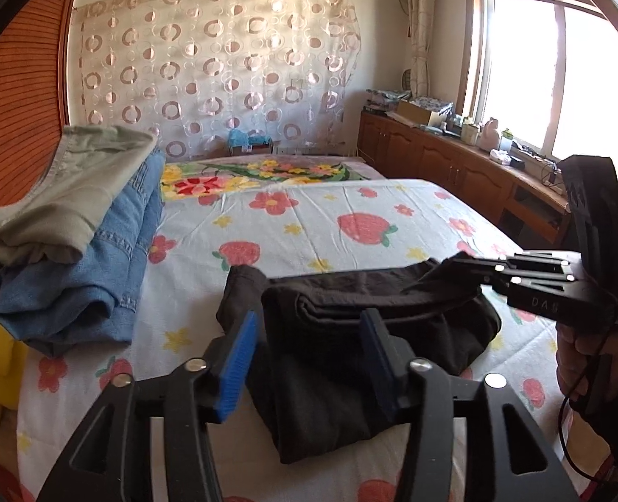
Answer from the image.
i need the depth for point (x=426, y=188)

~18.1 in

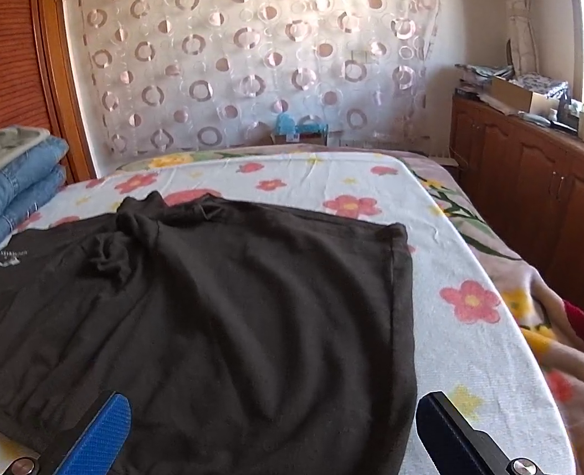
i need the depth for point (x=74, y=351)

~6.1 in

